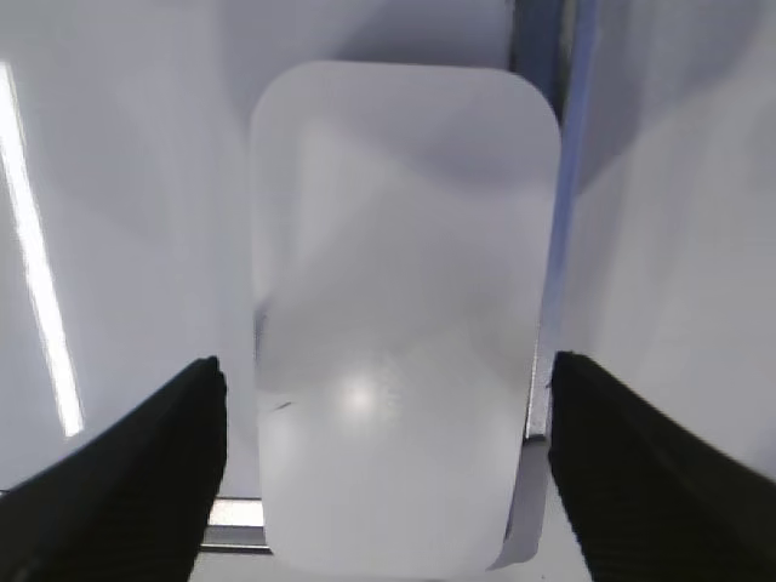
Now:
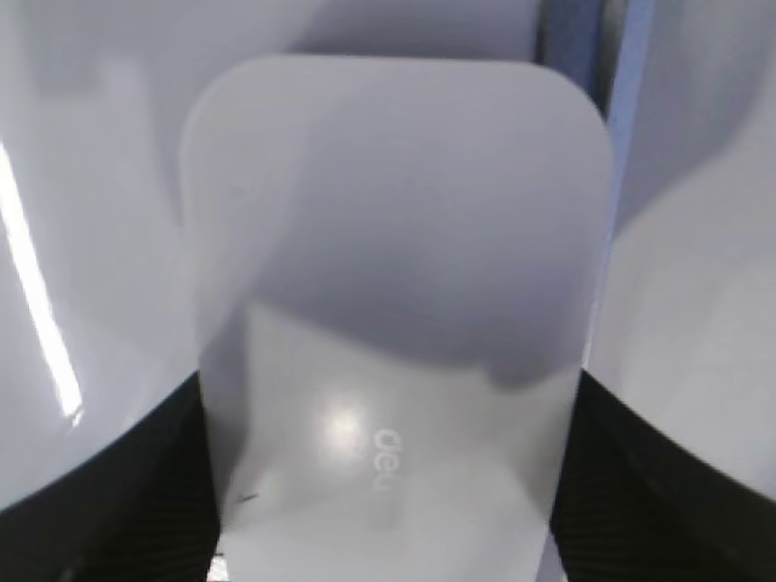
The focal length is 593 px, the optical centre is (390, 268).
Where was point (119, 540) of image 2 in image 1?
on the gripper
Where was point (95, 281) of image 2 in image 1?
[161, 252]
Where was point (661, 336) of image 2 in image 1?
[628, 312]
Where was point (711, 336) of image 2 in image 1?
[671, 313]
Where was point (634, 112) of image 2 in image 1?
[596, 120]
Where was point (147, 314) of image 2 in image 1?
[200, 281]
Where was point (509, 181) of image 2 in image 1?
[488, 152]
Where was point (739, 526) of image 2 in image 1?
on the gripper
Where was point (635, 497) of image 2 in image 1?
on the gripper
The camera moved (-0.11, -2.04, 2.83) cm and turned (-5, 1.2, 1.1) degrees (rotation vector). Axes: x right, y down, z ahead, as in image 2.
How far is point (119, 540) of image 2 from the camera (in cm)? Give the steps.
Same point in image 1: it moves with the camera, so can't triangulate
Depth ≈ 6.8 cm
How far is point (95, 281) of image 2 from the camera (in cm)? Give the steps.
Same point in image 1: (161, 252)
Lens distortion: small
Corrected for the turn = (161, 252) rotated by (5, -1.2, -1.1) degrees = (144, 204)
Disparity in y = 204 - 281 = -77 px
Pixels from centre = 204 - 268 = -64 px
Depth = (focal length × move down - pixels from centre × move ahead) / disparity = (593 × (-2.04) - (-64) × 2.83) / (-77) = (-1209.72 - (-181.12)) / (-77) = -1028.6 / (-77) = 13.4 cm
